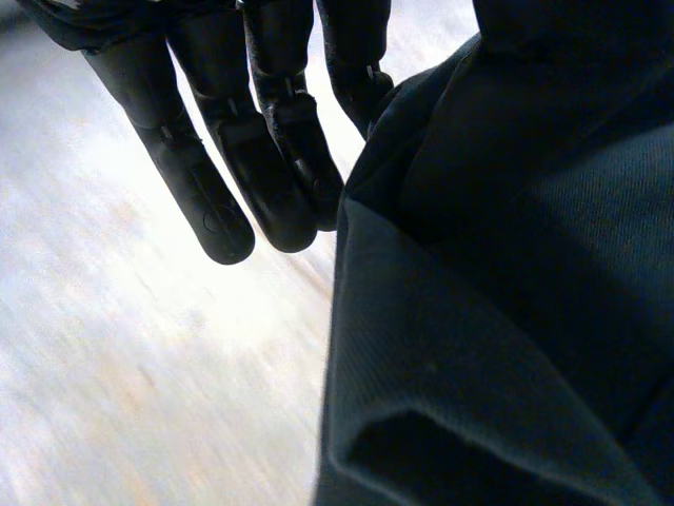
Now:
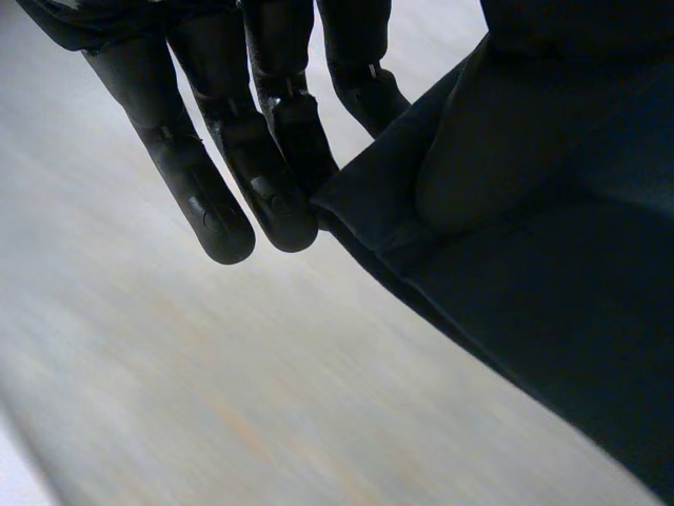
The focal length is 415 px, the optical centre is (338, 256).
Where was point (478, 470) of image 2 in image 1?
out of view
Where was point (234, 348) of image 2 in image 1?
[158, 413]
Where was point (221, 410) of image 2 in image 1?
[128, 478]
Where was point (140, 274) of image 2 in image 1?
[82, 315]
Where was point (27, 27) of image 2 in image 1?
[40, 49]
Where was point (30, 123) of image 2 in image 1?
[13, 139]
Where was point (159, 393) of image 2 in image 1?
[66, 448]
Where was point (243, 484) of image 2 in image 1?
out of view
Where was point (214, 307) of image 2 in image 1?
[149, 365]
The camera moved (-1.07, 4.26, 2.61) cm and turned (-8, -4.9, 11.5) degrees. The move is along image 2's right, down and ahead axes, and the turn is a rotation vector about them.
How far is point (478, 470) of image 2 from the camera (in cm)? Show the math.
In image 1: out of view, so can't triangulate
Depth by eye ≈ 44.5 cm
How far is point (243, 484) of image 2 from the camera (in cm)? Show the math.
In image 1: out of view, so can't triangulate
Depth by eye ≈ 49.0 cm
